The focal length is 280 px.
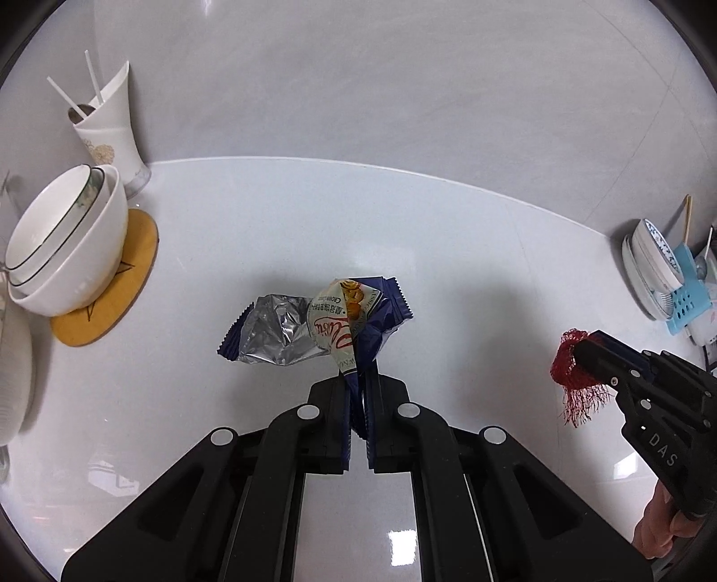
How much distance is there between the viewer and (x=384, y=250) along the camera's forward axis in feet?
0.87

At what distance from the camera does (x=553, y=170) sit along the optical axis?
0.29m

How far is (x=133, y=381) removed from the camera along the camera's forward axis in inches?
6.58

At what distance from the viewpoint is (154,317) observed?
19.9 centimetres

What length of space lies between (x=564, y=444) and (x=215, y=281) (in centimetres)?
36.5

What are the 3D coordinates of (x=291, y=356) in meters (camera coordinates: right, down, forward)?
(-0.030, 0.029, 0.123)

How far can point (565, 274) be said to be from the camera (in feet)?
0.94

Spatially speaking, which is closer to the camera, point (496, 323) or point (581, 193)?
point (496, 323)

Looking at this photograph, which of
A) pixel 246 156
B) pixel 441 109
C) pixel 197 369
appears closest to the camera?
pixel 197 369

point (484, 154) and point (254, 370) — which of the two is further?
point (484, 154)

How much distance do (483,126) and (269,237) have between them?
0.28m

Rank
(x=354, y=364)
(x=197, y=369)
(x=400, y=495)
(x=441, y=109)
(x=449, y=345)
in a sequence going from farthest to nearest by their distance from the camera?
1. (x=441, y=109)
2. (x=449, y=345)
3. (x=197, y=369)
4. (x=400, y=495)
5. (x=354, y=364)

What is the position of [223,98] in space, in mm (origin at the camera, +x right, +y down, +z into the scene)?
(-160, -237, 243)

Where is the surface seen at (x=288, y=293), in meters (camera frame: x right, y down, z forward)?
(-0.057, -0.001, 0.228)

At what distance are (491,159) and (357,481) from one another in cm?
38.4

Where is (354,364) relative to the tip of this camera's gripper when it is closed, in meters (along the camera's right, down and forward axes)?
(0.000, -0.010, -0.034)

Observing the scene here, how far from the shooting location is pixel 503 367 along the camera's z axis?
21.4 centimetres

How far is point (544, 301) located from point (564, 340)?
135 mm

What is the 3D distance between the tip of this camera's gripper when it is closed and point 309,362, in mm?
80

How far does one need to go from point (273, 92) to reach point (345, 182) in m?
0.14

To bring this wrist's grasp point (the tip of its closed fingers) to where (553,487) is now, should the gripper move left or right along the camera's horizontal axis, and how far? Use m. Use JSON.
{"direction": "right", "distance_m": 0.048}

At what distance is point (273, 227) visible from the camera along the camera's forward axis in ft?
0.87

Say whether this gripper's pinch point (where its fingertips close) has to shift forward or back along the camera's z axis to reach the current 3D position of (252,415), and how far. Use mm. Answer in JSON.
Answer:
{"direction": "forward", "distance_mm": 44}

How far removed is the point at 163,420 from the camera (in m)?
0.16

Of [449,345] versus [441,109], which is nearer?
[449,345]

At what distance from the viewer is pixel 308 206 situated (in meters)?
0.28

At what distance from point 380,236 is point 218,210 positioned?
182 mm
